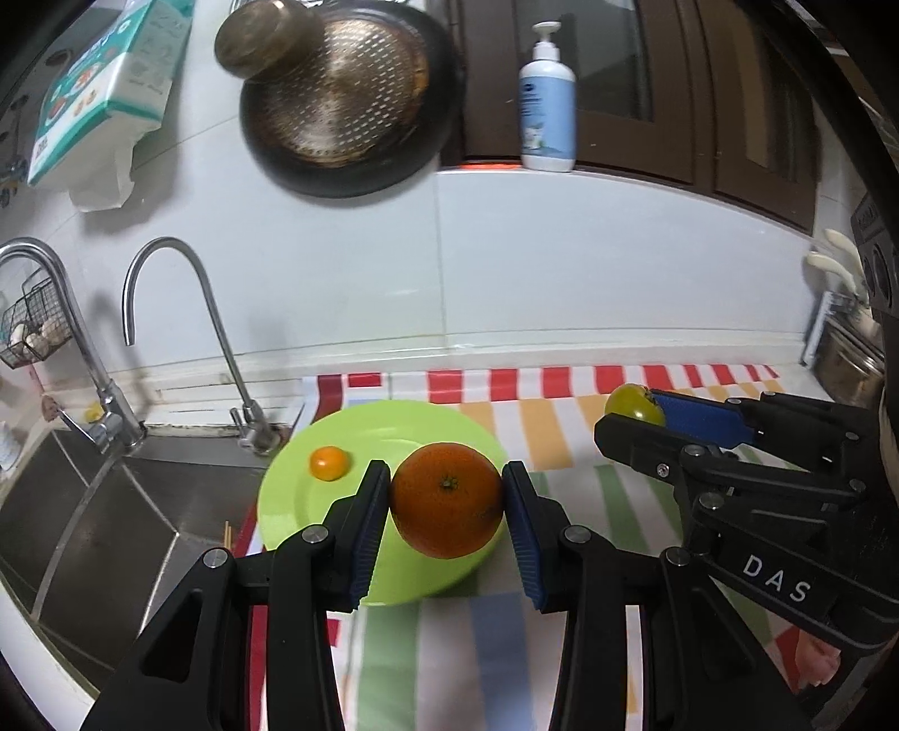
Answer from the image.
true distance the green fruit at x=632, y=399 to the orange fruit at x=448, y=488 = 8.8 cm
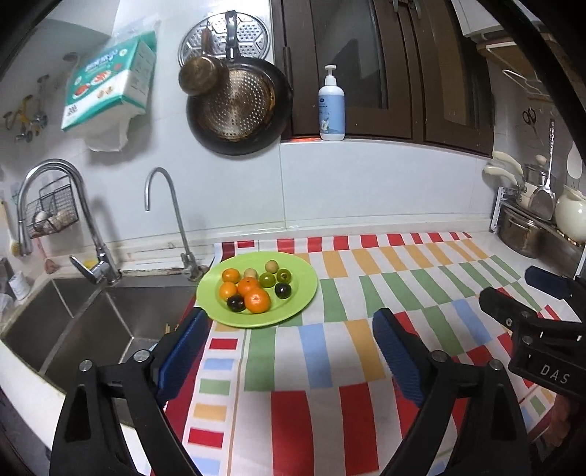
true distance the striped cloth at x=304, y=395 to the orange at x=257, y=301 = 15.9 cm
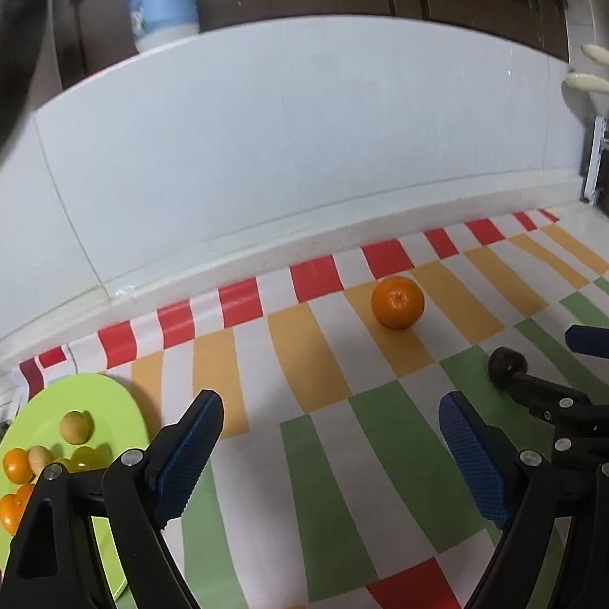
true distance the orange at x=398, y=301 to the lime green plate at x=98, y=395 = 25.4 cm
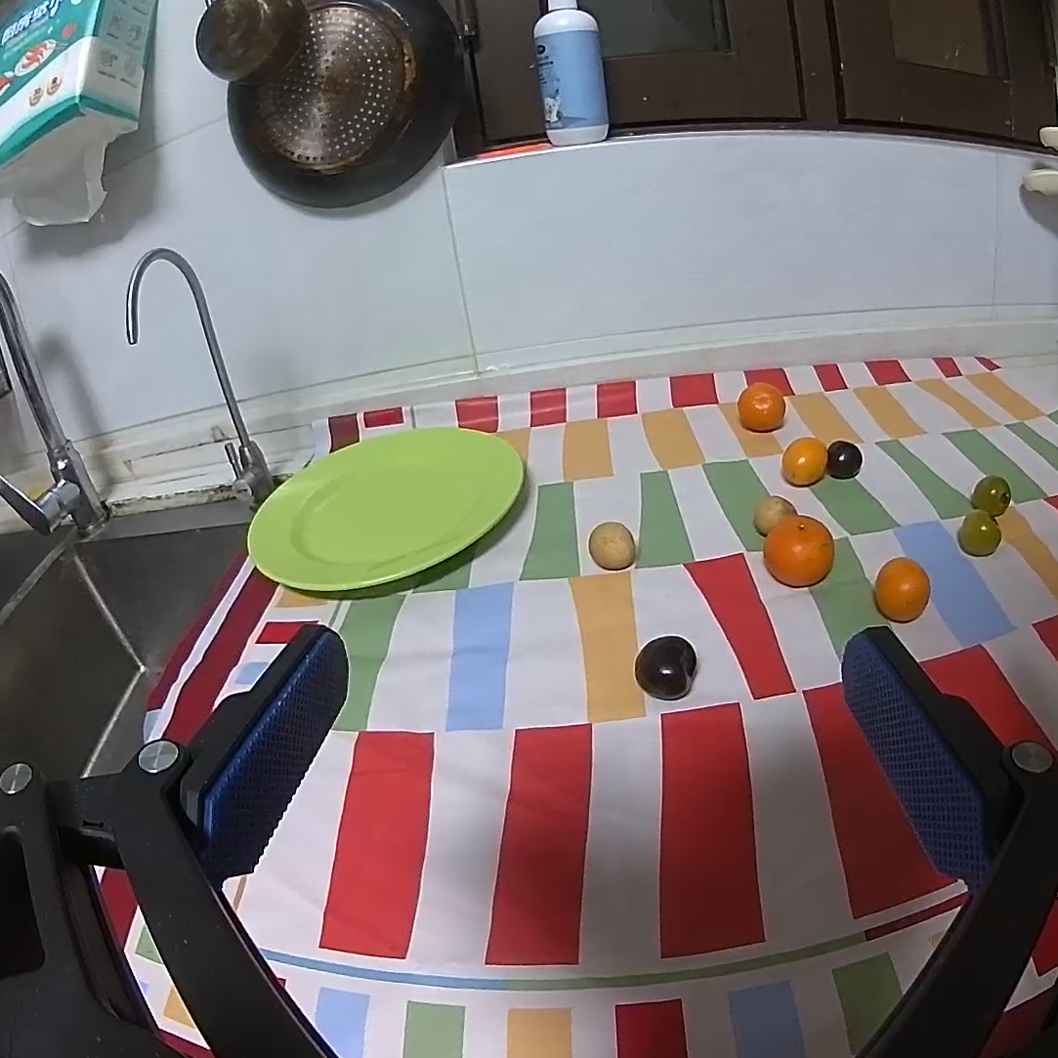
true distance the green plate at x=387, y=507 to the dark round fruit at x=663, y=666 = 27.2 cm
